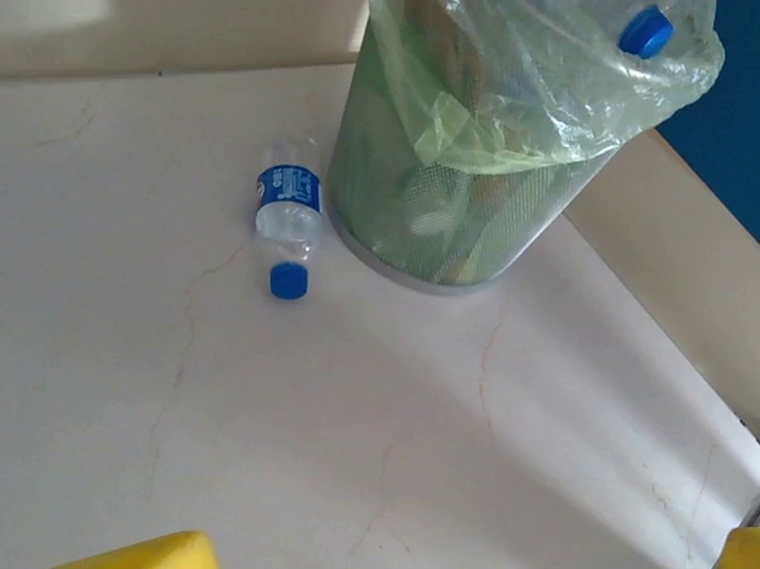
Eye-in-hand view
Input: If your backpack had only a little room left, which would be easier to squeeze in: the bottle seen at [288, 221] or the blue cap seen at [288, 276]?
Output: the blue cap
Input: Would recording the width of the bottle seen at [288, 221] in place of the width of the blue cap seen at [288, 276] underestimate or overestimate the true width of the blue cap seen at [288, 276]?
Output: overestimate
